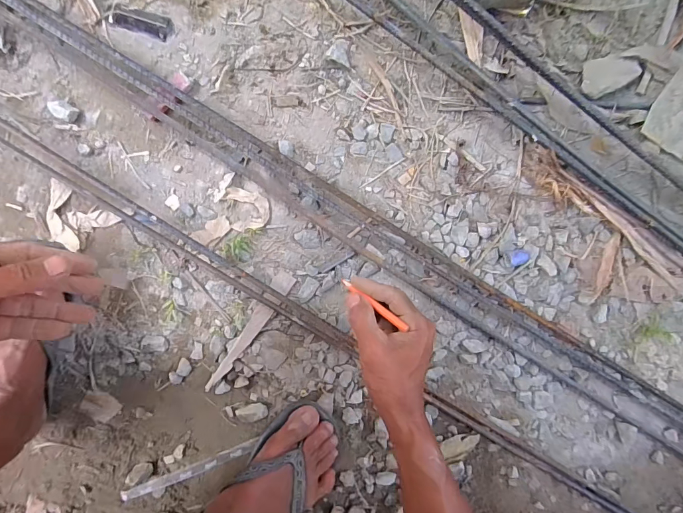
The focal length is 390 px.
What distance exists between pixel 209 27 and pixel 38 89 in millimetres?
219

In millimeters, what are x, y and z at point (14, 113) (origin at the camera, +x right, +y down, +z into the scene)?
(-393, -172, 464)

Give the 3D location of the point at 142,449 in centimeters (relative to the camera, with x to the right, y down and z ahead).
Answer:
(-27.3, 26.4, 53.0)

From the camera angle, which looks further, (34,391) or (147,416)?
(147,416)

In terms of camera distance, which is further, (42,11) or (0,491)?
(0,491)

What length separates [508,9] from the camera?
1.556 feet

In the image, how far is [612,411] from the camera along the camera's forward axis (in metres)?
0.530

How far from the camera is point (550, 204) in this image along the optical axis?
0.500 metres

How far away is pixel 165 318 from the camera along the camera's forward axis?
1.651 ft

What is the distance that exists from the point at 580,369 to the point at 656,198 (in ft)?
0.807

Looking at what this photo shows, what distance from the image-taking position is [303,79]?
475 mm

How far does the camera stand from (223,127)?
46.3 cm

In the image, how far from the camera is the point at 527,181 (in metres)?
0.503

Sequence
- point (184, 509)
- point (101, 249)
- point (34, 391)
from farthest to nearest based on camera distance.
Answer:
point (184, 509) → point (101, 249) → point (34, 391)

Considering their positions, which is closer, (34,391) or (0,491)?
(34,391)

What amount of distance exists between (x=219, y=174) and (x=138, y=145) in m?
0.105

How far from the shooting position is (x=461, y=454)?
53.5cm

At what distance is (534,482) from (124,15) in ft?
2.620

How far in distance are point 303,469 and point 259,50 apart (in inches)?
20.57

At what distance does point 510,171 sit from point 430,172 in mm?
105

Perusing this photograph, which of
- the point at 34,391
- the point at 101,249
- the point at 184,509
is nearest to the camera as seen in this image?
the point at 34,391

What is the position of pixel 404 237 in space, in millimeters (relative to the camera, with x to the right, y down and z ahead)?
(81, -24, 498)

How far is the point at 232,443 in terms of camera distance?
0.526 meters
